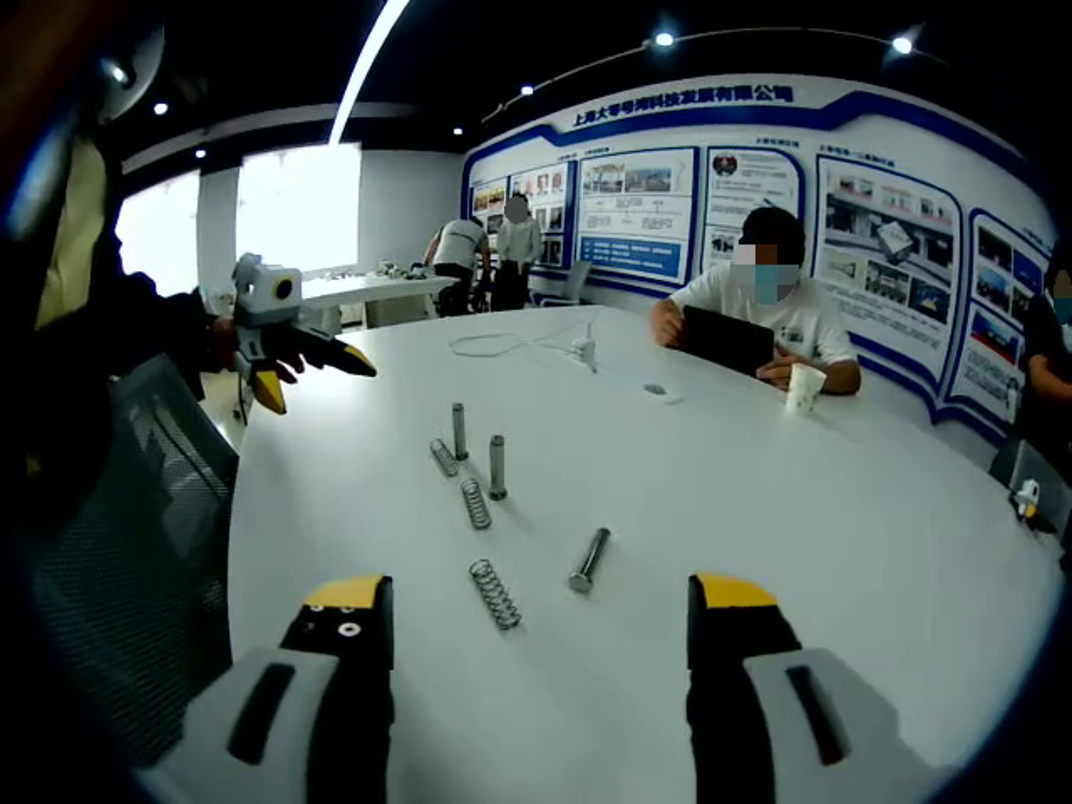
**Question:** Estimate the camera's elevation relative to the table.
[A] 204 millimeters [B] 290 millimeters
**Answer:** [A]

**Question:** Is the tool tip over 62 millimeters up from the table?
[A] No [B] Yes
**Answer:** [B]

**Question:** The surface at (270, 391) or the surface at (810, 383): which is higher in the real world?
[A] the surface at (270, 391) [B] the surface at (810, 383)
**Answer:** [A]

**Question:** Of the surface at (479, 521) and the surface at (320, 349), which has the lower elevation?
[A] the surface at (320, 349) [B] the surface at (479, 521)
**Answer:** [B]

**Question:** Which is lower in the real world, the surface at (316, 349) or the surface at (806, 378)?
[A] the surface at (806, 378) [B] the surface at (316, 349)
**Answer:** [A]

